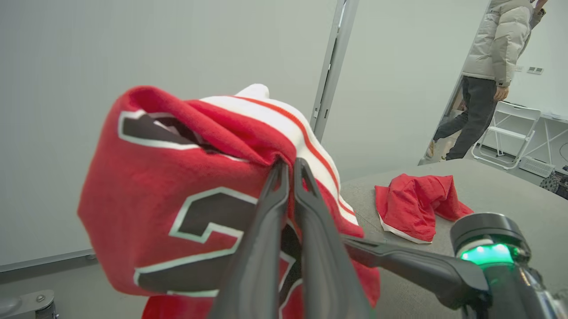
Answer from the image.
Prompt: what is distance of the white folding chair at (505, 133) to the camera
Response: 2.888 m.

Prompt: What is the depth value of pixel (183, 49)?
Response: 0.488 m.

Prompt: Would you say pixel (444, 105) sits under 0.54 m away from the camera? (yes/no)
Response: No.

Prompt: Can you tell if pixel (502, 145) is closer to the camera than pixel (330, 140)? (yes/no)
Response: No.

